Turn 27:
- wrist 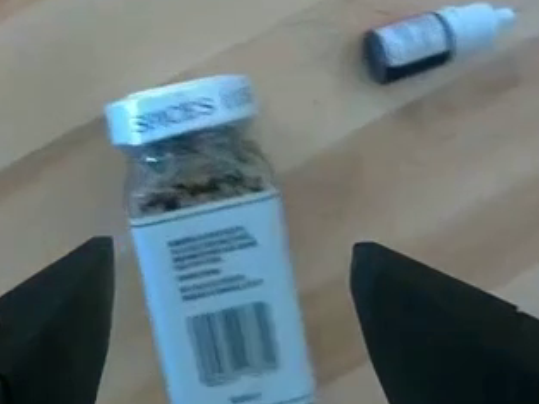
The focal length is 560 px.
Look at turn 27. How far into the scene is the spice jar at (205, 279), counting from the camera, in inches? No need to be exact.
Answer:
6
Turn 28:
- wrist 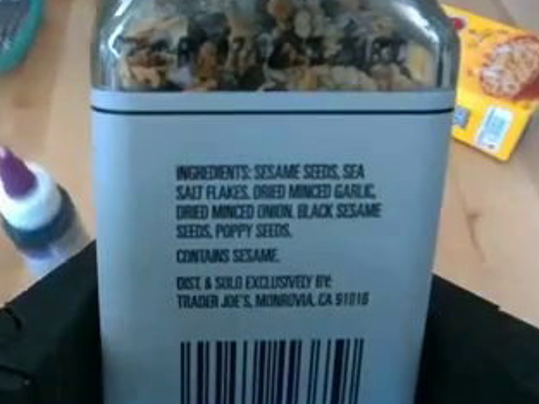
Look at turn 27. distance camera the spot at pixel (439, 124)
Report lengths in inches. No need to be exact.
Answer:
8
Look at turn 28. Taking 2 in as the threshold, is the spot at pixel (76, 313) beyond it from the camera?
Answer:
yes
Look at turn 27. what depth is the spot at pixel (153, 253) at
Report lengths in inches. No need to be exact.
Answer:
6
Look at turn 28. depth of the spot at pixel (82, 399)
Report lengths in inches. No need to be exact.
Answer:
3
